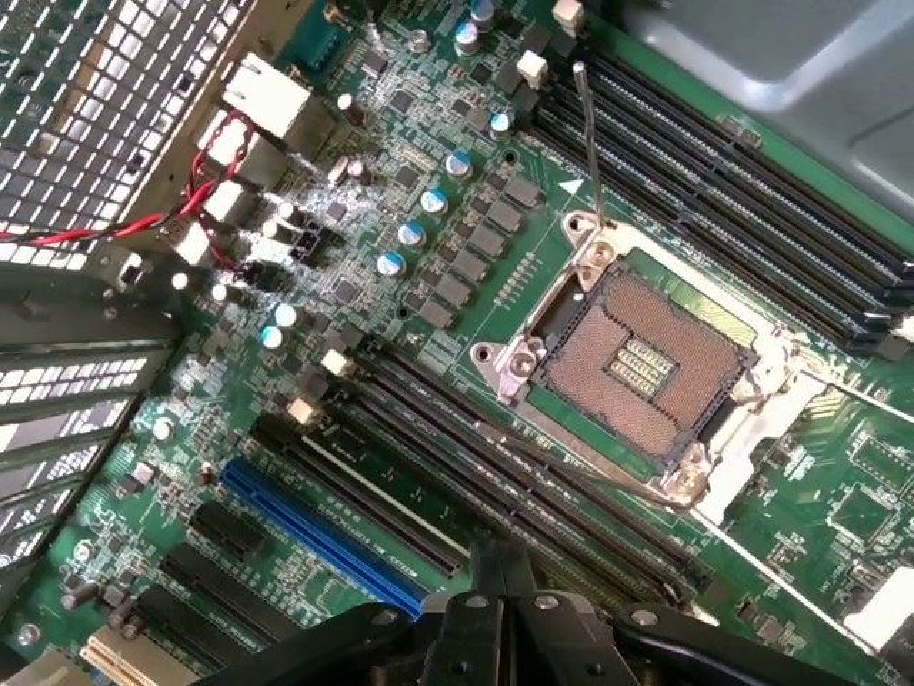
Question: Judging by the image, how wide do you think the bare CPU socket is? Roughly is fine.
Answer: I'd put it at 6 cm.

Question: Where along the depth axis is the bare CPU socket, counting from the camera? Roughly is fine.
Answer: Somewhere near 20 cm.

